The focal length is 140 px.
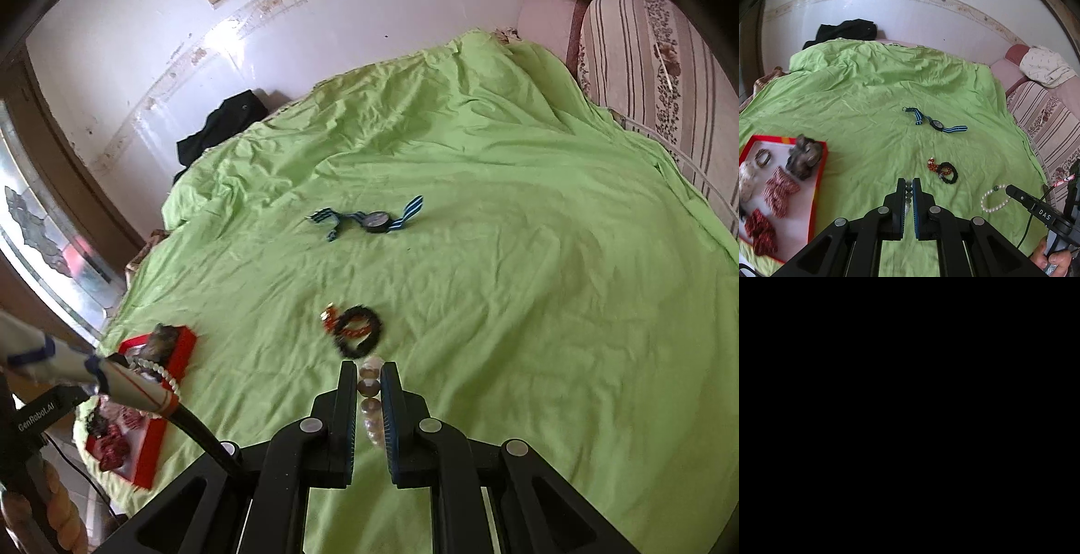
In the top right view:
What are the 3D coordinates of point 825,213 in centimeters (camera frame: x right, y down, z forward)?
(-14.8, 13.0, 18.6)

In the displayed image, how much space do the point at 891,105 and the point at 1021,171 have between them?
0.518 m

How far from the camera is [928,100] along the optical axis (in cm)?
54.3

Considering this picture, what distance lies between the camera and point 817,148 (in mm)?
207

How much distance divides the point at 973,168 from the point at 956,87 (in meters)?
0.392

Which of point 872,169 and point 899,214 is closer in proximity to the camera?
point 899,214

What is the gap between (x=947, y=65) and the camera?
55.2 centimetres

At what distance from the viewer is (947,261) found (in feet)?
0.130

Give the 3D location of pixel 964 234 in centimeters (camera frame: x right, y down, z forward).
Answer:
(3.1, 5.4, 6.0)

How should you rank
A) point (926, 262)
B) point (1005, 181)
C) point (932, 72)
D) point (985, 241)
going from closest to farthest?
point (985, 241) < point (926, 262) < point (1005, 181) < point (932, 72)

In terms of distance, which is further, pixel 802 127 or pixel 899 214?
pixel 802 127

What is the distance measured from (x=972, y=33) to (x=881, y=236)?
3.359 ft

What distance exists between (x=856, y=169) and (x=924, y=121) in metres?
0.262

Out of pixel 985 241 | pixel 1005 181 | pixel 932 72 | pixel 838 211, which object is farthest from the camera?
pixel 932 72

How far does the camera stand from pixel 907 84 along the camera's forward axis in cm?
53.8

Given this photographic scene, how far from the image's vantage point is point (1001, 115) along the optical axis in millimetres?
578

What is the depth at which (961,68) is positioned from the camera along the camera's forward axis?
57.7cm

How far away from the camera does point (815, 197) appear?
185mm

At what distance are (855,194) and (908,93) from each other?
1.374ft

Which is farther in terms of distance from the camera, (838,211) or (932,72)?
(932,72)

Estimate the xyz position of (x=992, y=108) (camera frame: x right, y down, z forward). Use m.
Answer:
(0.386, -0.144, 0.557)

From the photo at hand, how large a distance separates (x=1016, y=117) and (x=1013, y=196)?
23.50 inches

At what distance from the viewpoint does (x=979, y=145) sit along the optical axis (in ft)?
1.393
